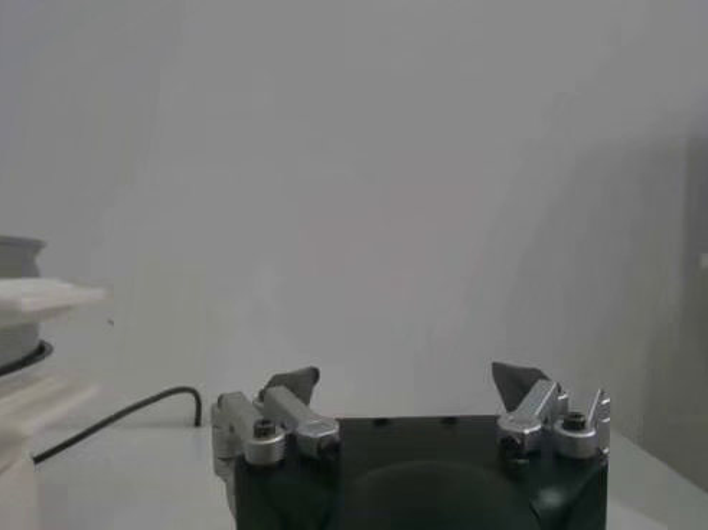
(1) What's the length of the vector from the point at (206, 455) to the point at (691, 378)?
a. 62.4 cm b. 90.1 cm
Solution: a
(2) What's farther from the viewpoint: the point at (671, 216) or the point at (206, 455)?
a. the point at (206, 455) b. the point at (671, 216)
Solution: b
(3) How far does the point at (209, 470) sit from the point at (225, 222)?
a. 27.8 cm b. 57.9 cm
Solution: a
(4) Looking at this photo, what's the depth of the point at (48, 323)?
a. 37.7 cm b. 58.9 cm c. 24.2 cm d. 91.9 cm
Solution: b
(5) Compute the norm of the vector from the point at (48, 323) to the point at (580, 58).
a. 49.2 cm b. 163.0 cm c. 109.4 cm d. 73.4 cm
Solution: d
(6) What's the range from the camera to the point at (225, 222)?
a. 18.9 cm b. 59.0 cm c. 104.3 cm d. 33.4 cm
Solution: b
